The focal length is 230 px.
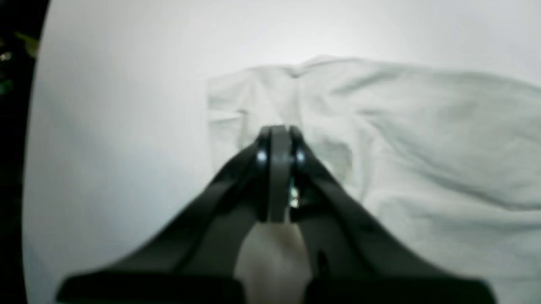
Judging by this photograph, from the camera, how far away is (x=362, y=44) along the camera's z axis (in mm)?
182

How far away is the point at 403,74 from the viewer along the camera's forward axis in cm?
17.6

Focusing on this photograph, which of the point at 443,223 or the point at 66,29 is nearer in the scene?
the point at 443,223

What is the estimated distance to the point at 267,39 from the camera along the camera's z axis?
0.648ft

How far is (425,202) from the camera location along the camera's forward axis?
0.17 meters

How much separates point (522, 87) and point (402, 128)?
86 millimetres

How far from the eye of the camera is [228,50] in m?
0.20

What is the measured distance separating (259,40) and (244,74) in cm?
3.2

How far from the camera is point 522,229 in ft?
0.51

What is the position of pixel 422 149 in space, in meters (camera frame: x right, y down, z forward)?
(0.108, -0.004, 0.167)

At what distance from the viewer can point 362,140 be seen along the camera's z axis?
0.18 meters

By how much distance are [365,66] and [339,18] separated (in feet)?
0.15

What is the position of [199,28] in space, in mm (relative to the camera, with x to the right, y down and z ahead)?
(-70, -116, 210)

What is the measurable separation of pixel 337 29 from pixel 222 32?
0.10 metres

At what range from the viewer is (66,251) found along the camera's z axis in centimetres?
23.4

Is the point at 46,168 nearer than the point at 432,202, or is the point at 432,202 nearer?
the point at 432,202

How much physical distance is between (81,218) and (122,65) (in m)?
0.16

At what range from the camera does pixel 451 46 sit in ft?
0.56

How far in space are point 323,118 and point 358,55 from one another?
5.7 cm

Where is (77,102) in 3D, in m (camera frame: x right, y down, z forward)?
(-0.205, -0.054, 0.235)
